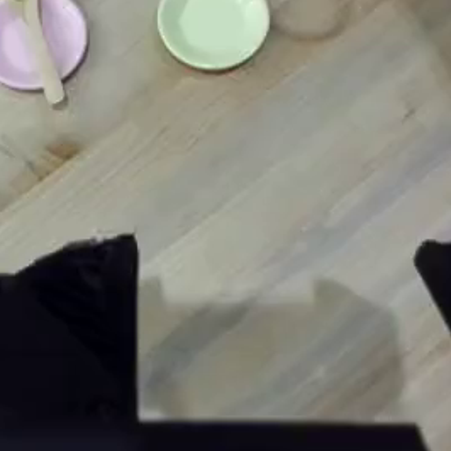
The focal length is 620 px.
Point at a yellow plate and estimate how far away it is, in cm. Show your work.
Location: (214, 7)
Endpoints: (158, 18), (268, 18)
Size in the image = 268 - 158 = 110 px
Actual size: about 7.8 cm
Depth = focal length * actual size / size in the image = 620 * 7.8 / 110 = 44.0 cm
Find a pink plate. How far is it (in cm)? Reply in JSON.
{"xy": [2, 36], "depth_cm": 45.1}
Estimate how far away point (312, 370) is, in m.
0.396
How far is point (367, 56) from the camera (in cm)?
43.8
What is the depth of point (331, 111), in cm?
43.1
